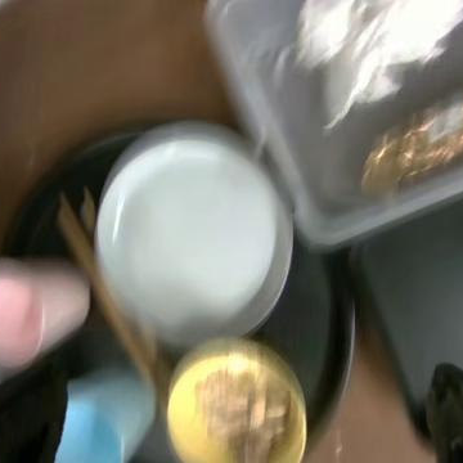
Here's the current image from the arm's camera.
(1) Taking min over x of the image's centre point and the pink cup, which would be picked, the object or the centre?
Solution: the object
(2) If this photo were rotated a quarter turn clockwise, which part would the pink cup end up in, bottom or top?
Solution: top
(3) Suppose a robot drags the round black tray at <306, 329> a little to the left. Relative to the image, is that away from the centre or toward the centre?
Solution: toward the centre
